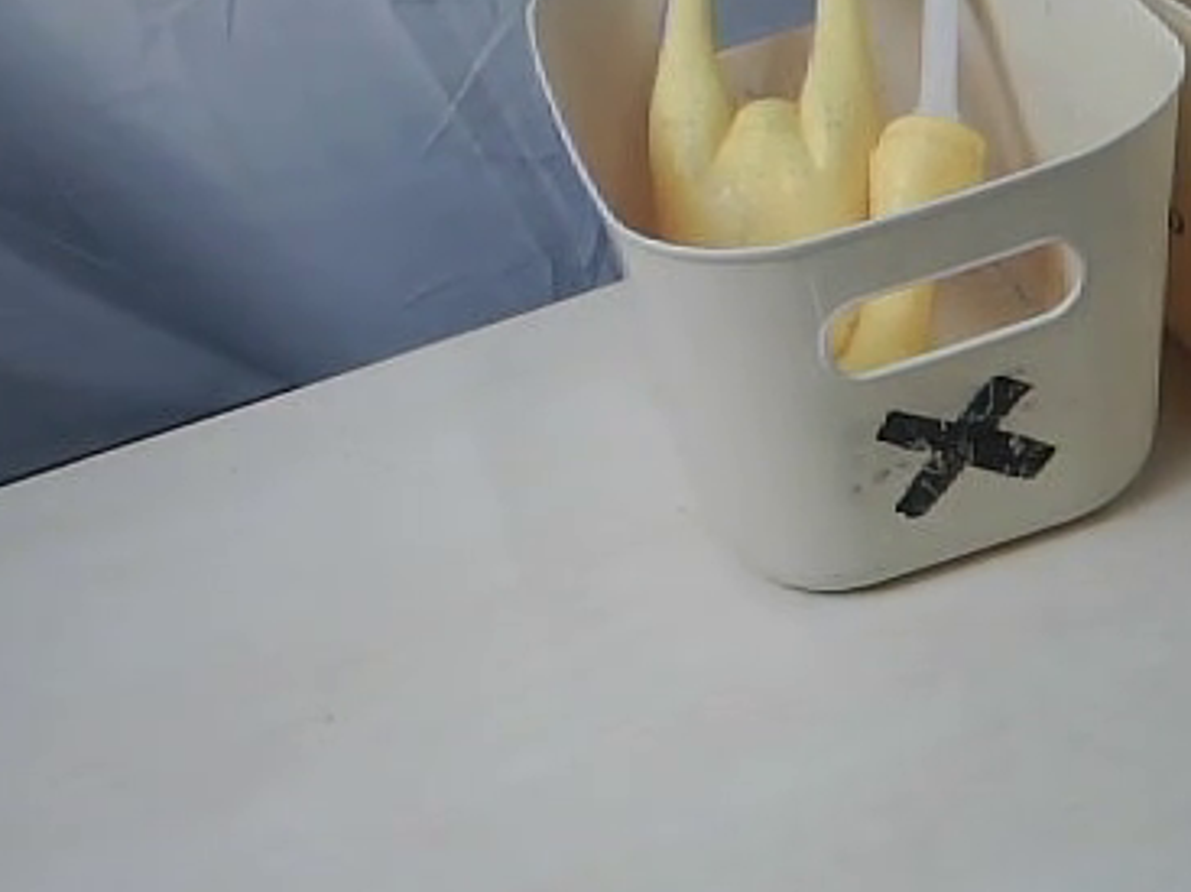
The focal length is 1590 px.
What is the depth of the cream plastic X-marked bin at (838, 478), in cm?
48.1
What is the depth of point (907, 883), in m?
0.458
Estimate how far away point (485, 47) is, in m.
0.767
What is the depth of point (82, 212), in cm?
83.6
